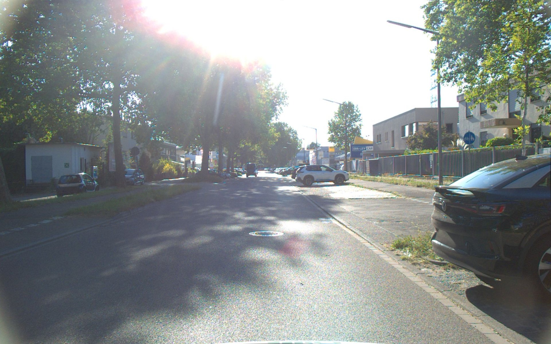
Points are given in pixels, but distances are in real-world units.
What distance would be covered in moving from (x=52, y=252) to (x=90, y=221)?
571 cm

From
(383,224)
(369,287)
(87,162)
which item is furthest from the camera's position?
(87,162)

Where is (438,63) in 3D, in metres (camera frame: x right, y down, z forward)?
(8.14, -5.19, 23.88)

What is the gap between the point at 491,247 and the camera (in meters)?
5.29

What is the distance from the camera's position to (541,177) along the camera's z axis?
5382 millimetres

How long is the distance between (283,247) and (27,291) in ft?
15.2

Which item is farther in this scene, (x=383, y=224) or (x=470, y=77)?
(x=470, y=77)

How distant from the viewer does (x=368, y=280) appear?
660 centimetres

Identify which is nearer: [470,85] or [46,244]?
[46,244]

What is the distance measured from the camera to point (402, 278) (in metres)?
6.67

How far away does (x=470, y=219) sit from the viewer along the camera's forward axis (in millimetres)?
5606

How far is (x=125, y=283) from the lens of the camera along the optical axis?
6.44 meters

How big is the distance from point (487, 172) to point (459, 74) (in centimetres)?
1810

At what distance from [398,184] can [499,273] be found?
2575 cm

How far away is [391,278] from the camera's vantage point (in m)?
6.73

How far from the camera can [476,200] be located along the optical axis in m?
5.49

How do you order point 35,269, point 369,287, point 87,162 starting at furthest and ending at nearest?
point 87,162
point 35,269
point 369,287

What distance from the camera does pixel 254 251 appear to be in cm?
882

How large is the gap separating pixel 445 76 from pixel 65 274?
20.7 meters

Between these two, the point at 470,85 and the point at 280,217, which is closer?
the point at 280,217

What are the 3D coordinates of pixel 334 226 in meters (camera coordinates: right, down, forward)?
(1.54, 1.53, 13.03)

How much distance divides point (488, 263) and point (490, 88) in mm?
23290

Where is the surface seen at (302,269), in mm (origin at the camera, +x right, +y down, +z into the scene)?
(346, 1488, 7189)
